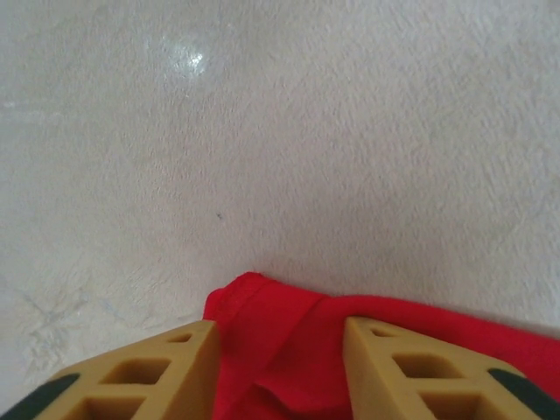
### As seen in the photo, which lies farther from the camera: point (44, 273) or point (515, 283)?
A: point (44, 273)
B: point (515, 283)
A

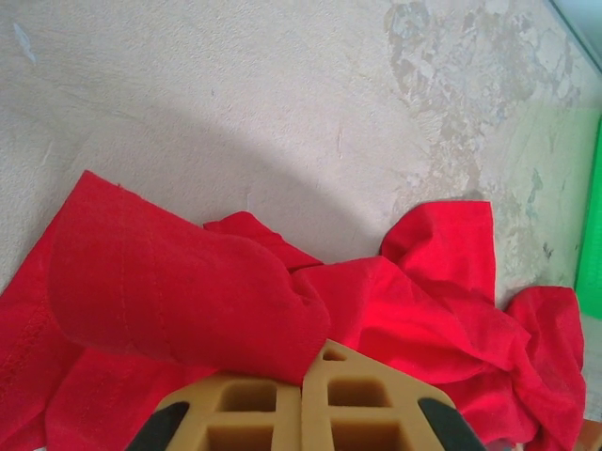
### As seen in the photo, which lies farther from the camera: point (322, 368) or point (514, 103)?
A: point (514, 103)
B: point (322, 368)
A

